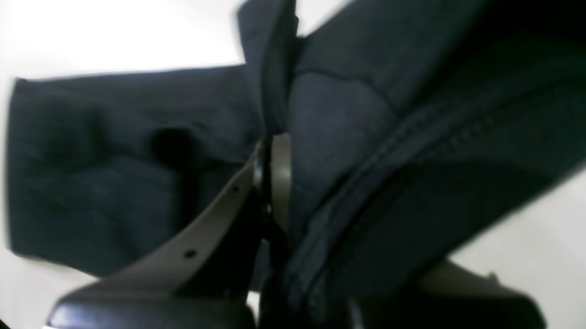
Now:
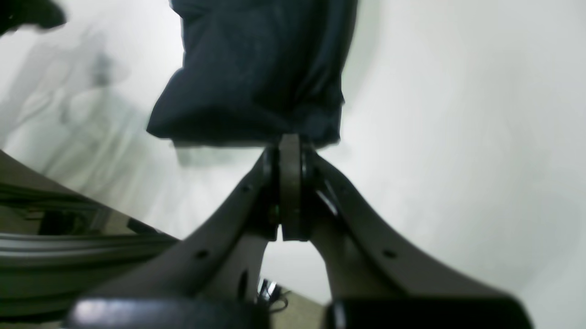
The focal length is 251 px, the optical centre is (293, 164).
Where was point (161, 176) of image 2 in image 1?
[11, 290]
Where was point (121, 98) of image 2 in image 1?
out of view
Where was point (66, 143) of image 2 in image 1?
out of view
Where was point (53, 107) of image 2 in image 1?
out of view
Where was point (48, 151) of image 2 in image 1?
out of view
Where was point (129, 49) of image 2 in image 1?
out of view
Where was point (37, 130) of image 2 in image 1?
out of view
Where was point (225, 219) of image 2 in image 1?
on the gripper
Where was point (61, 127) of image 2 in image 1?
out of view
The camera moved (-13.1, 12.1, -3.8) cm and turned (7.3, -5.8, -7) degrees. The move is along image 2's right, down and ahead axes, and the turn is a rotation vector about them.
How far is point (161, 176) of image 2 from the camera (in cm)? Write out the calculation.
In image 1: (11, 290)
Lens distortion: too large to triangulate
Depth by eye ≈ 32.0 cm
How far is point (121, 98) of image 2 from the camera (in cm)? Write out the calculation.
In image 1: out of view, so can't triangulate
Depth by eye ≈ 36.3 cm
